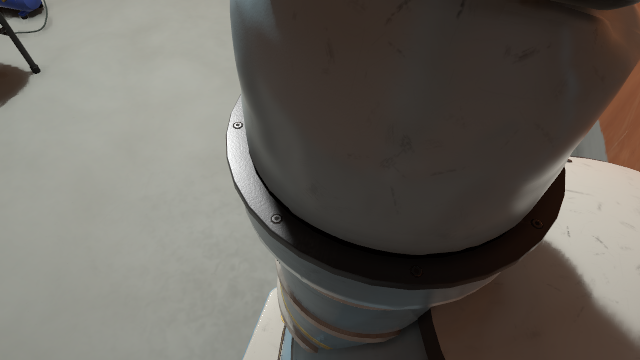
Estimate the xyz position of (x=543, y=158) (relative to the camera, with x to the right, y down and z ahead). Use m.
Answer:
(0.077, -0.007, 0.139)

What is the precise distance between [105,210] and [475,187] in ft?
4.077

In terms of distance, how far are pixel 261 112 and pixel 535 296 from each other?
0.717 feet

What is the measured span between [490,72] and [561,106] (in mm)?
25

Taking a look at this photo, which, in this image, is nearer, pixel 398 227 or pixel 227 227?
pixel 398 227

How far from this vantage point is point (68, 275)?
3.458 feet

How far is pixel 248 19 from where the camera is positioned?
150 millimetres

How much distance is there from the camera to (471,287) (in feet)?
0.660

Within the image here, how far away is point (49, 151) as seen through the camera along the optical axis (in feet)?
4.317

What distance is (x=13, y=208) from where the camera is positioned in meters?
1.175

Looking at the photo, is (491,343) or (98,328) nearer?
(491,343)

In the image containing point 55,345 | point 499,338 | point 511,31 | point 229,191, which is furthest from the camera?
point 229,191

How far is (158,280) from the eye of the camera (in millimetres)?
1055

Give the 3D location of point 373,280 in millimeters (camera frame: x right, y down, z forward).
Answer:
(23, 43, 174)

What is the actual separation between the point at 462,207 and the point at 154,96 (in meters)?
1.538

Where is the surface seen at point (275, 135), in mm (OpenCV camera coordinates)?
(-18, -18, 163)

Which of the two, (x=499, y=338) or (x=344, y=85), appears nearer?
(x=344, y=85)

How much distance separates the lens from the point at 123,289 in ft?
3.400

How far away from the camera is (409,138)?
0.143 m

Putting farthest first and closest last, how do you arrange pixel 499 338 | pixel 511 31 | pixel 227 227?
pixel 227 227 > pixel 499 338 > pixel 511 31

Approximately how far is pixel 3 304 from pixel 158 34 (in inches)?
47.38

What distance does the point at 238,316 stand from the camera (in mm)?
1004

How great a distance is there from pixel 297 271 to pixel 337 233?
4.4cm
